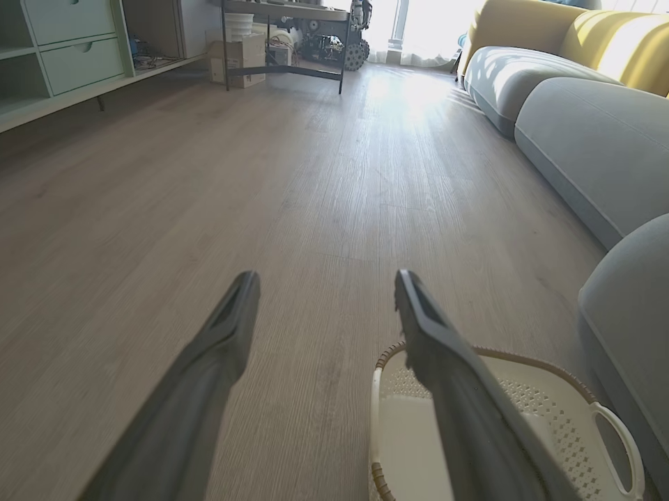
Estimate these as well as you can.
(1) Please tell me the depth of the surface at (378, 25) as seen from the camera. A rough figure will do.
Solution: ~339 cm
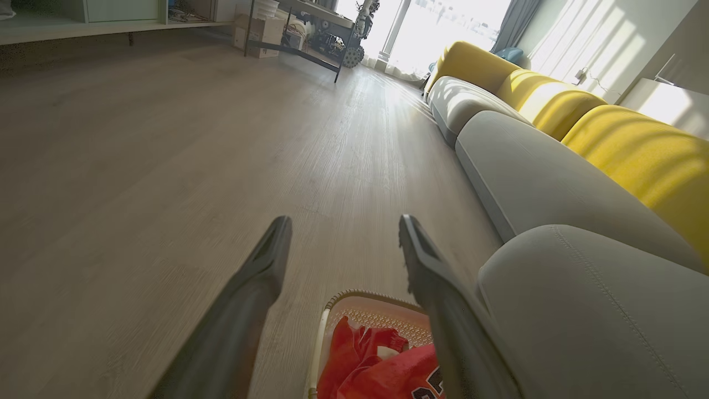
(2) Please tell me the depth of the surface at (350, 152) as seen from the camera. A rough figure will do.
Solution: ~134 cm
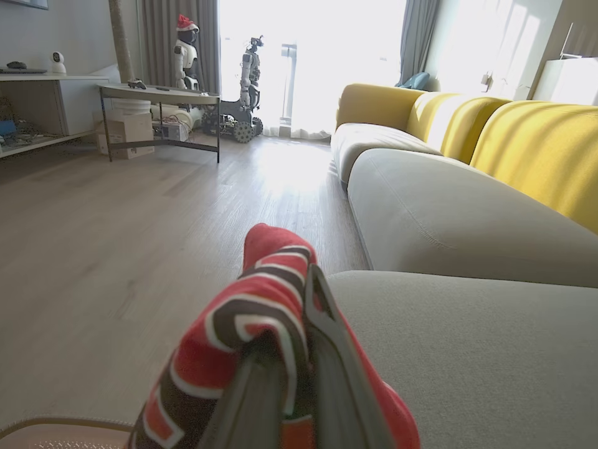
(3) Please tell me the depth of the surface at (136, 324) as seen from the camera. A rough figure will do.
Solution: ~82 cm
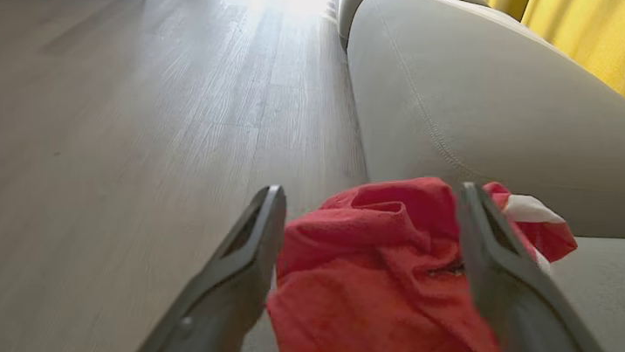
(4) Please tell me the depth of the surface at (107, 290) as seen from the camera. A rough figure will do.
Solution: ~79 cm
